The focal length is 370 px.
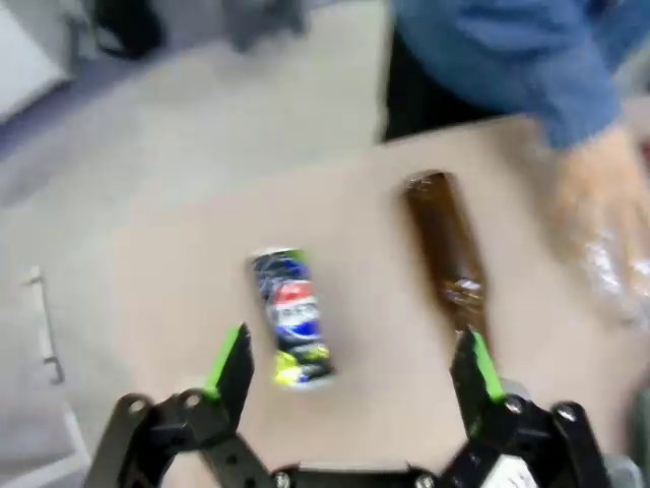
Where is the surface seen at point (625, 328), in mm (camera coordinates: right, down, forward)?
(315, 71, 302)

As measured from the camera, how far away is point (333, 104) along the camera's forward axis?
128.9 cm

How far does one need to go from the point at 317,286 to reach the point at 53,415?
1426mm

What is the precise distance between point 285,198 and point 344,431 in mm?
211

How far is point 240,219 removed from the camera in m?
0.324

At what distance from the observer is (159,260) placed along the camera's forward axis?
31.6 cm

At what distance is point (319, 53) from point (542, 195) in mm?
1307

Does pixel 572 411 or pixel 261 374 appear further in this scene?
pixel 261 374

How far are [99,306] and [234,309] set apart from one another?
1.140 metres

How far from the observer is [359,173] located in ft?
1.098

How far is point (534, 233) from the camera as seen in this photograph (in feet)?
1.046

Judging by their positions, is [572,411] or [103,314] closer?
[572,411]

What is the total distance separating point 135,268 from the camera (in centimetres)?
31.6

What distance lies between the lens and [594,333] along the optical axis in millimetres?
301

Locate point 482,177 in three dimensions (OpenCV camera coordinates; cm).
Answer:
(14.8, -8.4, 33.3)

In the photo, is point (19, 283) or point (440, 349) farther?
point (19, 283)

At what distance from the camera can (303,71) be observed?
4.340 ft

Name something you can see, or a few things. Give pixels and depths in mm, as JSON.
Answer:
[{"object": "silver-grey can", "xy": [293, 318], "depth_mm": 270}, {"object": "brown bottle", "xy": [447, 245], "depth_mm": 290}]
